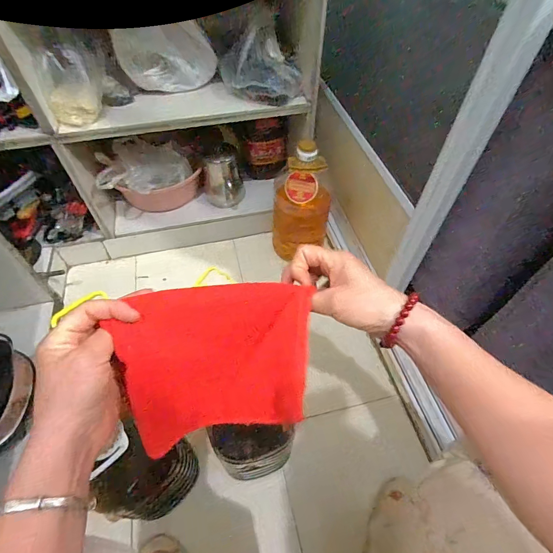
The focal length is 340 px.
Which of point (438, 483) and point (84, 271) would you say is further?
point (84, 271)

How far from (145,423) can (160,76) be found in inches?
30.09

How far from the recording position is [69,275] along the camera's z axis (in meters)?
1.023

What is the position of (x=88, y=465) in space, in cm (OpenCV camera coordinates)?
(-13.8, 13.8, 24.7)

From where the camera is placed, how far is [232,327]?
32.3 centimetres

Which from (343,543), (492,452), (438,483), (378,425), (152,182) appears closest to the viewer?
(492,452)

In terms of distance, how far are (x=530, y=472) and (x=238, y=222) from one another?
95.3 centimetres

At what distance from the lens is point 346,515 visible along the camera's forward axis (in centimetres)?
63.2

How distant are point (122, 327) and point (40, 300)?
31.26 inches

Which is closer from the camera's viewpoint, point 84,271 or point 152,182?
point 152,182

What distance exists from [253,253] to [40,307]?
1.965 ft

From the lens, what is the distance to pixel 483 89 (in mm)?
448

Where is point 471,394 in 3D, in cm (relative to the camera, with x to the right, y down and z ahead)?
(16.2, 9.8, 28.1)

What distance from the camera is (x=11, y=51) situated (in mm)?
599

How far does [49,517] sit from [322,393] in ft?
1.974

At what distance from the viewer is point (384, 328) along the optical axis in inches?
11.83

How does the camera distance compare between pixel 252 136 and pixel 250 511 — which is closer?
pixel 250 511

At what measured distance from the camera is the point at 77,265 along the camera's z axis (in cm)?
105.7

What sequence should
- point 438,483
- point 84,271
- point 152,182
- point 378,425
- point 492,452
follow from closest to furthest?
point 492,452
point 438,483
point 378,425
point 152,182
point 84,271

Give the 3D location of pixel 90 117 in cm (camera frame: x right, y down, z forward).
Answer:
(-39.8, -34.1, 72.4)

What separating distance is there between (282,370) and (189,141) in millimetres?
816

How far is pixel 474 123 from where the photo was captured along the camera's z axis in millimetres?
477

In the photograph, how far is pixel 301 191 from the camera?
2.632 ft
